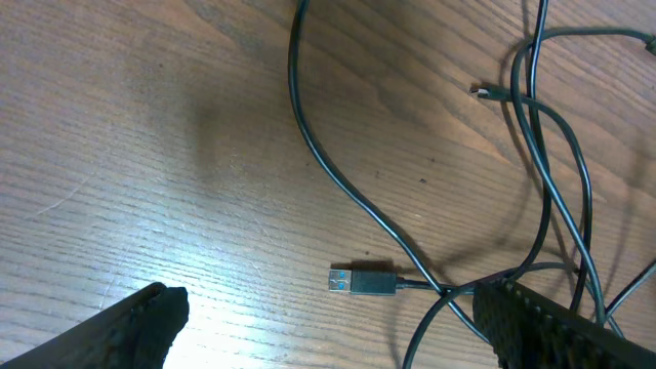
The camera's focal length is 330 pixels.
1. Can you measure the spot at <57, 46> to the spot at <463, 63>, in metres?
0.214 metres
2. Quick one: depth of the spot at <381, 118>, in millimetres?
195 millimetres
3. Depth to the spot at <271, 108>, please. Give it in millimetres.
175 millimetres
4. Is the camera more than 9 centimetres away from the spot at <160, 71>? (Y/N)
Y
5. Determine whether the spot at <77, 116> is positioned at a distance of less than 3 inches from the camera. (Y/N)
N
